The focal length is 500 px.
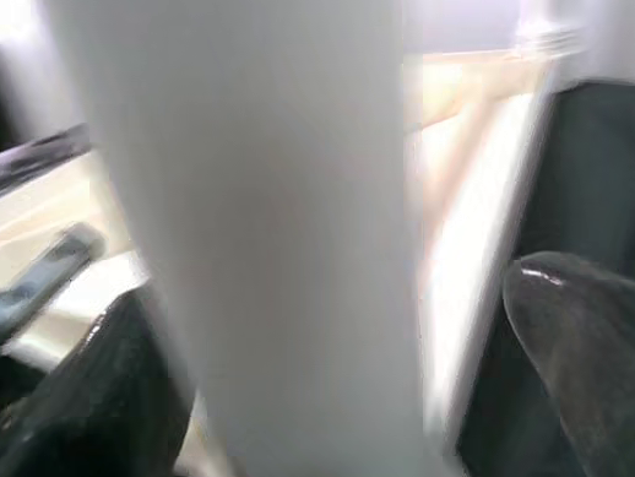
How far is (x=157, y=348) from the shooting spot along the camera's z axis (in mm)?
67

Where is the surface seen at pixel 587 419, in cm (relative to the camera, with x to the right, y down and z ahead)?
(3.9, 2.6, 7.2)

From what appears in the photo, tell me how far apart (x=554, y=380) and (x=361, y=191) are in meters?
0.048

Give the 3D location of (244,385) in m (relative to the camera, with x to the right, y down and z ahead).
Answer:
(-0.009, 0.019, 0.065)

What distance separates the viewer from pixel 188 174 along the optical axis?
0.189ft

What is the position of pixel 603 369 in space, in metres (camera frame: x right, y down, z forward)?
(0.040, 0.018, 0.069)

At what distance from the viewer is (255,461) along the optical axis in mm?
69

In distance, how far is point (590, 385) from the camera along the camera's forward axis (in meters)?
0.071

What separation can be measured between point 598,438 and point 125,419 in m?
0.065

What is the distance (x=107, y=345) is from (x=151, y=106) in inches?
1.28

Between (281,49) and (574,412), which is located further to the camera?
(574,412)

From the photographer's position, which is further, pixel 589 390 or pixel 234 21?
pixel 589 390

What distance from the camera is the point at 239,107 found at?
2.11 inches

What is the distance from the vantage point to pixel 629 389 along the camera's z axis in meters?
0.064

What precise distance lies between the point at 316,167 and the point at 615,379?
0.162 ft

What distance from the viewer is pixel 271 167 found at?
2.22 inches

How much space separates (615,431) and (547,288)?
2.4 cm

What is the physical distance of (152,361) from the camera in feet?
0.218

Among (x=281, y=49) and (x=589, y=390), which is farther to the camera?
(x=589, y=390)

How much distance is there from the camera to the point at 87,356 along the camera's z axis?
0.066 metres
